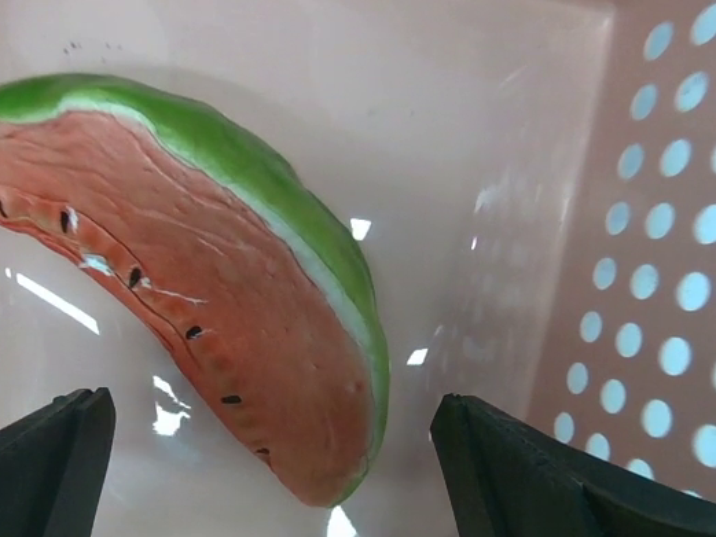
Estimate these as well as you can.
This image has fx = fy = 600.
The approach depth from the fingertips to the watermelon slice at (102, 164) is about 1.2 inches.
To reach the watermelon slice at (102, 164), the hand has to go left.
